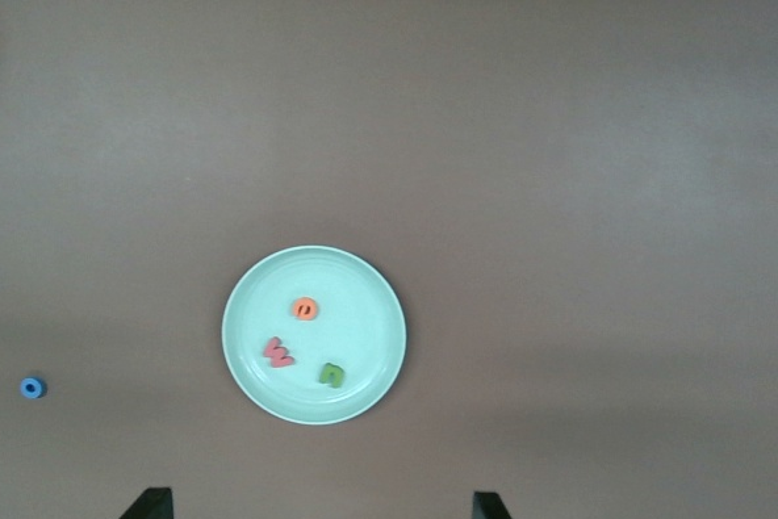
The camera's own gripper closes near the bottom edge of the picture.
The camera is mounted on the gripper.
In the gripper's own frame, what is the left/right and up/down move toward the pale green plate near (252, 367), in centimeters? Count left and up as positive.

+10.6, -4.4

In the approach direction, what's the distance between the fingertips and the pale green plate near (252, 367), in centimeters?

40.7

